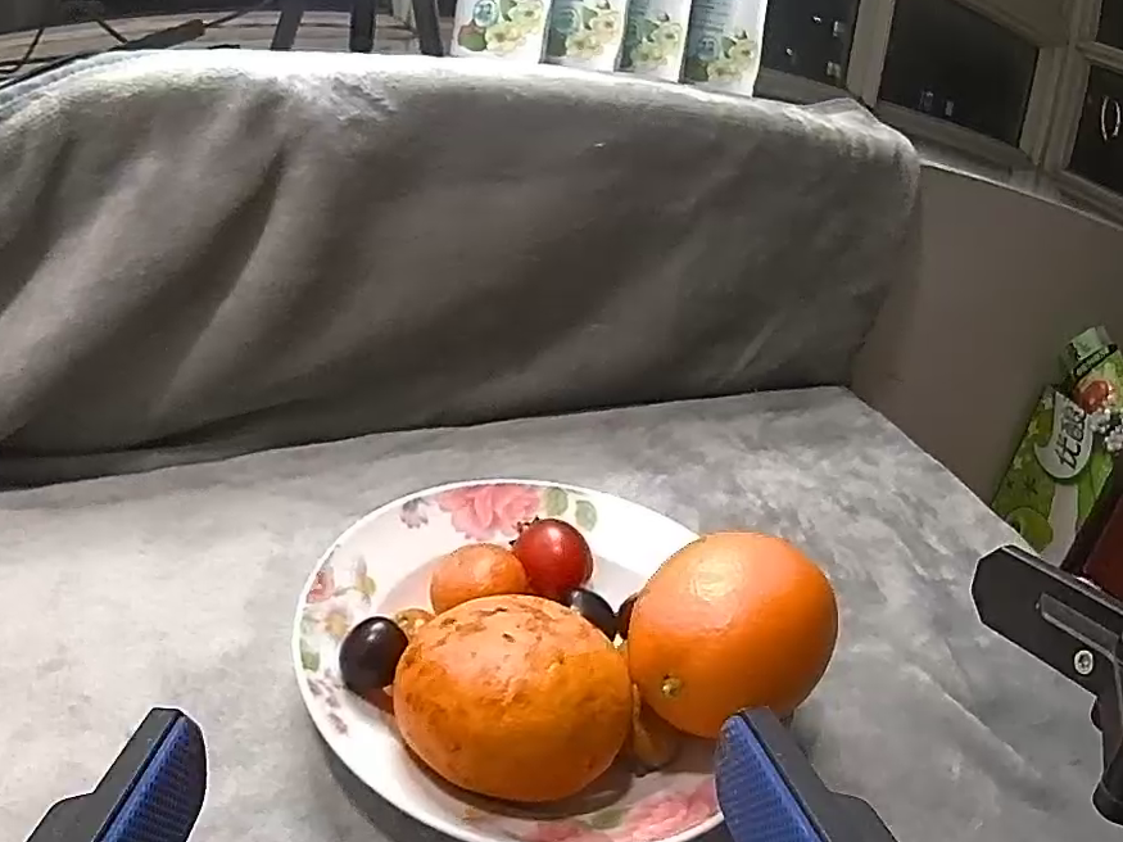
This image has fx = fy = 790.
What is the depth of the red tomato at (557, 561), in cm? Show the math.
True span ≈ 3.1 cm
Edges: (537, 521), (572, 590)
Span in pixels = √((572 − 537)² + (590 − 521)²) = 77 px
Depth = focal length × true span / span in pixels = 790 × 3.1 / 77 = 31.8 cm
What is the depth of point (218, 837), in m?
0.227
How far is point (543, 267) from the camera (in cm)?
40.6
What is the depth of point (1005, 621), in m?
0.141
